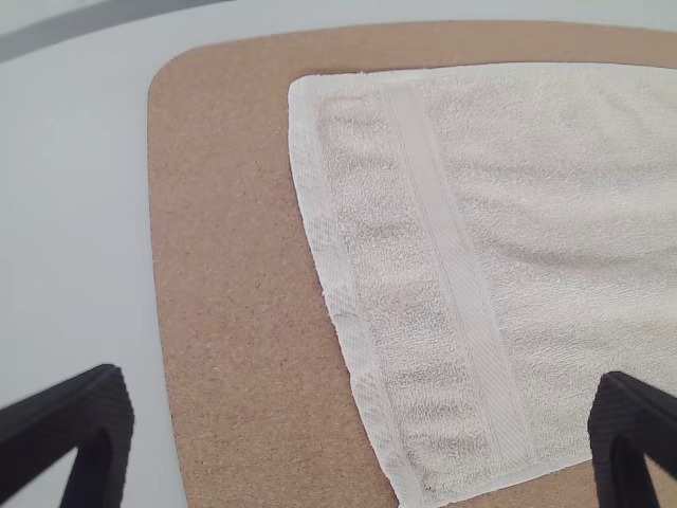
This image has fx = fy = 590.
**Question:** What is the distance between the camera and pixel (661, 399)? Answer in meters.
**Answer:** 0.076 meters

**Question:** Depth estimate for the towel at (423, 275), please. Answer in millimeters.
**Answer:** 324 millimeters

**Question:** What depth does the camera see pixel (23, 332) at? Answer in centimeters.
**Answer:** 28.9 centimeters

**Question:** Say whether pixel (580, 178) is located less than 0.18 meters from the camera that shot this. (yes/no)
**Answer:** No

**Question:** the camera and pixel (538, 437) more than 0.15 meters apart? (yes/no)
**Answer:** Yes

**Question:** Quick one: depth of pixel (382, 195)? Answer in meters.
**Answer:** 0.337 meters

